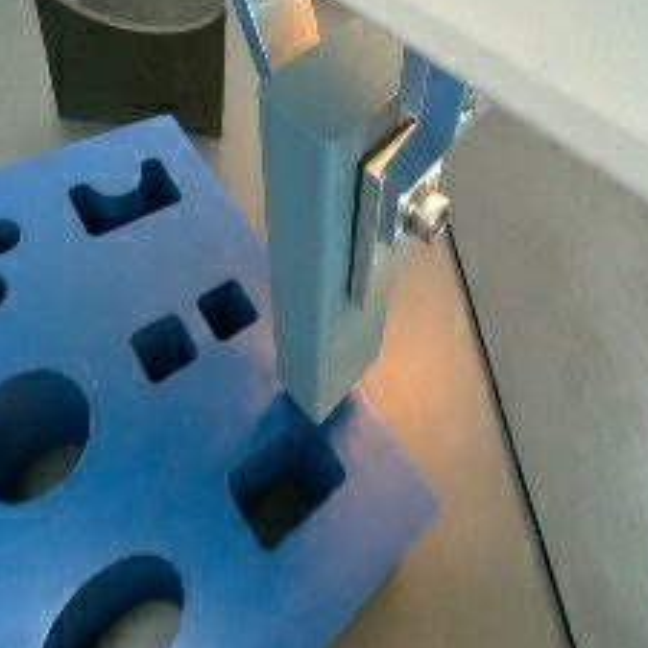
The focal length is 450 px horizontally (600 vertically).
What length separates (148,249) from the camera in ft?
0.718

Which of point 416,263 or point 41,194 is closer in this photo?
point 41,194

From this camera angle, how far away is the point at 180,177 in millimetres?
249

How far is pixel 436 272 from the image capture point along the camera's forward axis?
33.2 centimetres

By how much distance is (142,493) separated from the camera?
0.535ft

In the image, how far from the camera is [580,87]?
0.199ft

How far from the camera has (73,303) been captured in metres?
0.195

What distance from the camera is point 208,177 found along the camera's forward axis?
0.833ft

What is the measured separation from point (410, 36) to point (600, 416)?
0.234m

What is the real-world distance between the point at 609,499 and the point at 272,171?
8.55 inches

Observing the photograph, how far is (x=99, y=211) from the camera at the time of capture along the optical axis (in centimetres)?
23.8

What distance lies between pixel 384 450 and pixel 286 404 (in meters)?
0.045

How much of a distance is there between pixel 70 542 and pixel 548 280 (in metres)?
0.283

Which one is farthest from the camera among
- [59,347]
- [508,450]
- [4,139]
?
[4,139]

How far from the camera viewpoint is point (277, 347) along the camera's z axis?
0.573 ft

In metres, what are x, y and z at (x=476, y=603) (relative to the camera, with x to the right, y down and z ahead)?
(0.075, 0.104, 0.222)

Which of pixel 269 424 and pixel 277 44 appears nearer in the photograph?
pixel 277 44

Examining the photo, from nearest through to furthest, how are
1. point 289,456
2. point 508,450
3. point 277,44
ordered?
point 277,44 < point 289,456 < point 508,450

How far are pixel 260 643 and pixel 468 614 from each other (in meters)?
0.118

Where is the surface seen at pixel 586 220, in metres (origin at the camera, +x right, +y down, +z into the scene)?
(0.168, -0.050, 0.294)

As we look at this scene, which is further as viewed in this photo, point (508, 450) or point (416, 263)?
point (416, 263)

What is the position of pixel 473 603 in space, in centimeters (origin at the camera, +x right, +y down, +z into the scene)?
(7.4, 10.3, 22.1)

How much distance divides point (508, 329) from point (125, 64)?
294 mm
